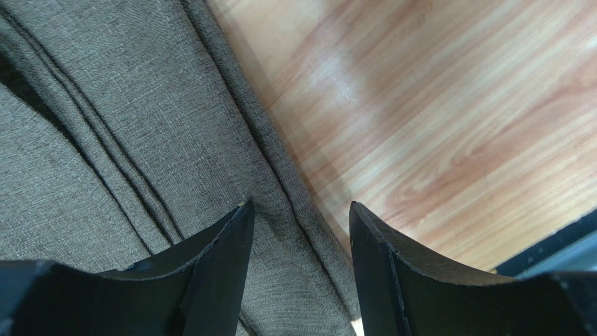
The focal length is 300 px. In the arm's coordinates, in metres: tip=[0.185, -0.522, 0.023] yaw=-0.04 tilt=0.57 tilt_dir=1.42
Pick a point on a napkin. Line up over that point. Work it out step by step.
Napkin: at (105, 140)
Where the gripper would land: (300, 207)
Gap right in the image ≈ -0.089 m
Gap up in the image ≈ 0.034 m
Image right, in the arm's axes = (cos(yaw), sin(yaw)) = (cos(-0.04), sin(-0.04)) = (0.999, -0.040)
Image up, in the arm's axes = (-sin(yaw), cos(yaw)) = (0.040, 0.999)
Move = gap right × image right + gap up × image up = -0.089 × (0.999, -0.040) + 0.034 × (0.040, 0.999) = (-0.088, 0.038) m
New position = tip + move = (0.185, -0.522) + (-0.088, 0.038) = (0.097, -0.484) m
Distance to move = √((-0.088)² + 0.038²) = 0.096 m
Lined up already (within 0.02 m)? 0.096 ≥ 0.02, so no
